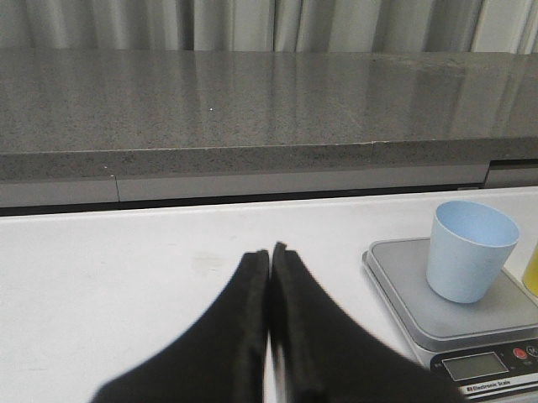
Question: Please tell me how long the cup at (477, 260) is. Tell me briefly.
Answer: Somewhere around 0.101 m.

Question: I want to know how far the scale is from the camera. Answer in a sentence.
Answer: It's roughly 0.390 m from the lens.

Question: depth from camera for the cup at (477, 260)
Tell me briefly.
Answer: Looks like 0.380 m.

